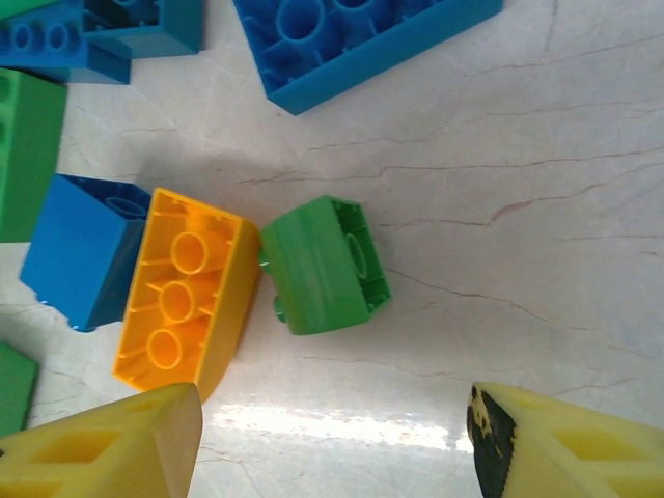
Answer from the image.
Q1. Of the small green brick near (324, 265) and the blue brick near (83, 249), how many sit further right in the photo than the blue brick near (83, 249): one or none?
A1. one

Q2. Which way, right or left, should you tell someone standing in front of the camera and facing it to turn so the blue brick near (83, 249) is straight ahead?
A2. right

